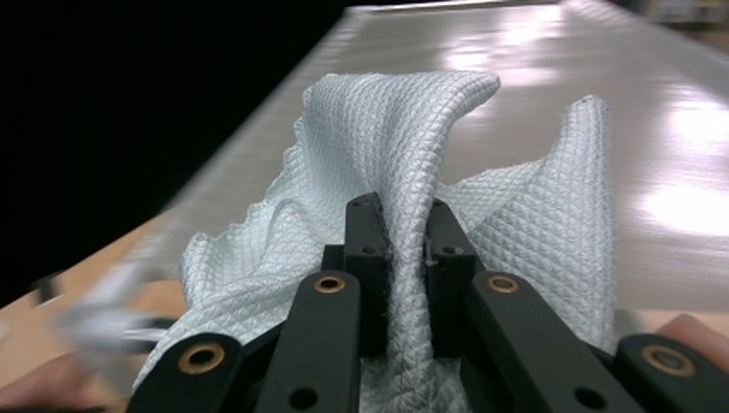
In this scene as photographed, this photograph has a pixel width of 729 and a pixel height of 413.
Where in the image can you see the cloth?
(404, 172)

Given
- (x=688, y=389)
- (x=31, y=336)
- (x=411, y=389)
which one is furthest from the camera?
(x=31, y=336)

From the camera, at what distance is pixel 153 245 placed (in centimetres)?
44.7

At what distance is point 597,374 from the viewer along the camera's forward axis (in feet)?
0.162

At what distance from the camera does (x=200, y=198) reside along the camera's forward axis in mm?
524

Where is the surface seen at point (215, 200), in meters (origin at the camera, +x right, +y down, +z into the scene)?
(-0.205, -0.008, 0.517)

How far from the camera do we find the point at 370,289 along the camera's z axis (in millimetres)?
78

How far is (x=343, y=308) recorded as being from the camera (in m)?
0.064

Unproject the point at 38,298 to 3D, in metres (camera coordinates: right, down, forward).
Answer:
(-0.344, 0.098, 0.393)

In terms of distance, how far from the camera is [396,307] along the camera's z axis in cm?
7.9

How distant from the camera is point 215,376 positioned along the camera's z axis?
2.05 inches

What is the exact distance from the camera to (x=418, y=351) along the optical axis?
0.252 feet

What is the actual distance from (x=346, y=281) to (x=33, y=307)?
46.9 cm

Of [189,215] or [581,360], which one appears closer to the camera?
[581,360]

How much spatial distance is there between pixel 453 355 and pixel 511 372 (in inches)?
1.02

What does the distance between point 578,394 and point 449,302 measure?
30 mm
